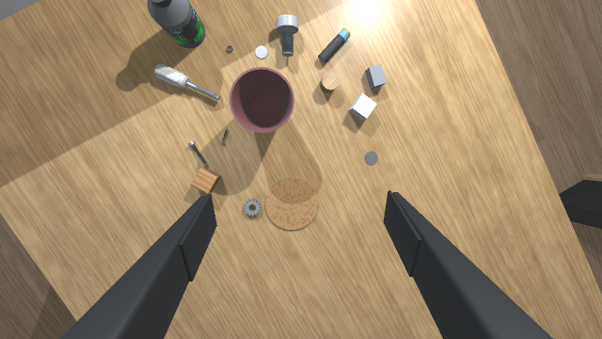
The arm's lateral step to align the jaws with the cup is 2.5 inches to the left.
The move that takes the tool tip to the point at (175, 30), in its own frame, is 7.0 inches to the left, 3.0 inches up and 13.7 inches forward.
The side-to-side move that centers the gripper on the block at (362, 106) is 4.4 inches to the right.
